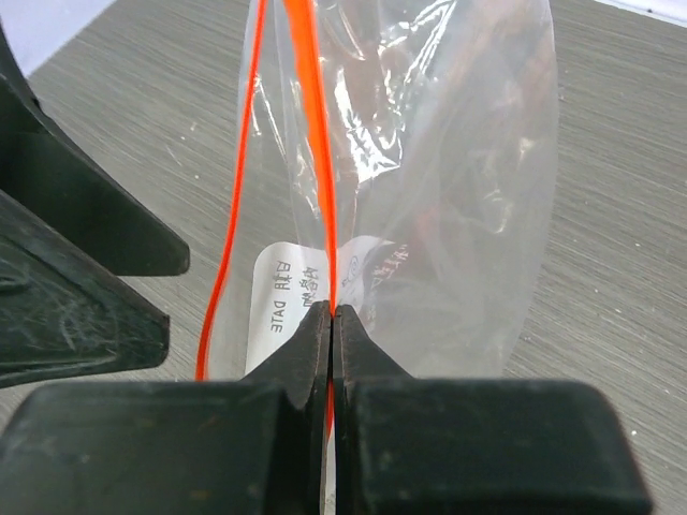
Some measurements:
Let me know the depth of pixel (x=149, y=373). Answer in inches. 13.9
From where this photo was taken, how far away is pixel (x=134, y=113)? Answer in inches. 18.6
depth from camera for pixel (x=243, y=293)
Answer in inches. 14.7
